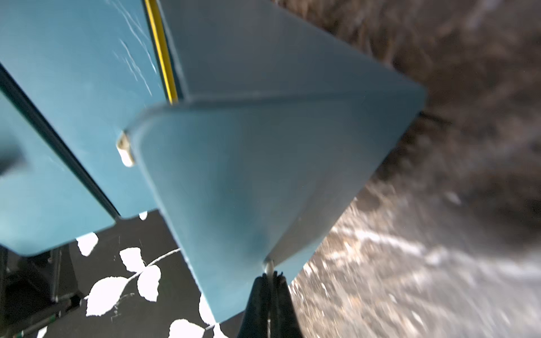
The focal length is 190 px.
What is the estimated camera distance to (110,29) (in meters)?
0.10

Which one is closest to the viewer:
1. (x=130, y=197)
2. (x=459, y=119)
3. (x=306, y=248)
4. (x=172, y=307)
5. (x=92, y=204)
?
(x=459, y=119)

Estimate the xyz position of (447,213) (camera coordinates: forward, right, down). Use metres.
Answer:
(0.074, 0.070, 0.015)

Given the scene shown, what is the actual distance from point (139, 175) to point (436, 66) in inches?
8.24

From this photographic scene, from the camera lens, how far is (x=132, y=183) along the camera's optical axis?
17.7cm

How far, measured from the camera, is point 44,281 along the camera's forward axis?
178 mm

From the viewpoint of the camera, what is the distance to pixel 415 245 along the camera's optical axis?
8.8 cm

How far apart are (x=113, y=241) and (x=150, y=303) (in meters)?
0.21

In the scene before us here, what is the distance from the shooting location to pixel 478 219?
6.6 centimetres

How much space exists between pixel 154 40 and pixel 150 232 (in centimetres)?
63.6

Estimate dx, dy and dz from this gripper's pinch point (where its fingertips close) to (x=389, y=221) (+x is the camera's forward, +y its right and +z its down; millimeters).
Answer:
(1, 62, -28)

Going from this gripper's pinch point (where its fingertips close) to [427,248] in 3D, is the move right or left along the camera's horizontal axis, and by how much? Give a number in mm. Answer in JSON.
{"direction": "right", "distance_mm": 70}

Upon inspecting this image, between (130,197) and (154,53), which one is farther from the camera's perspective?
(130,197)

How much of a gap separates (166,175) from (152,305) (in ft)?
2.28

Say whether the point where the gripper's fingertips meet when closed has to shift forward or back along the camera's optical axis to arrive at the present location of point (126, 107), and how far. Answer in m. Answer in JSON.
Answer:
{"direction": "forward", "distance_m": 0.038}

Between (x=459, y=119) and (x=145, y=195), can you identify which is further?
(x=145, y=195)

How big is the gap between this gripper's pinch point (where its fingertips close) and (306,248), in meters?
0.03

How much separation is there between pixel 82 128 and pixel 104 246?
2.017 feet

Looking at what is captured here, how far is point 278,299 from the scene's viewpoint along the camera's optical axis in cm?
7.4

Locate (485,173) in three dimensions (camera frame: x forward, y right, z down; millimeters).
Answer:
(62, 71, 0)

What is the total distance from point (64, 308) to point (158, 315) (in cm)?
45.5

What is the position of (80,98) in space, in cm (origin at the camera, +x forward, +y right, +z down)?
(11.8, -11.7, -4.4)

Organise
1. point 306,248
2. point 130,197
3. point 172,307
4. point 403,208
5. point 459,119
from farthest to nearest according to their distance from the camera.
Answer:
1. point 172,307
2. point 130,197
3. point 306,248
4. point 403,208
5. point 459,119

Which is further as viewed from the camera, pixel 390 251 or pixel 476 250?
pixel 390 251

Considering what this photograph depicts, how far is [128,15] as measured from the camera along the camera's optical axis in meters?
0.10

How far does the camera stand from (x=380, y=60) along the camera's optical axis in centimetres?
8.0

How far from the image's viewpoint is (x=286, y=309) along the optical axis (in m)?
0.07
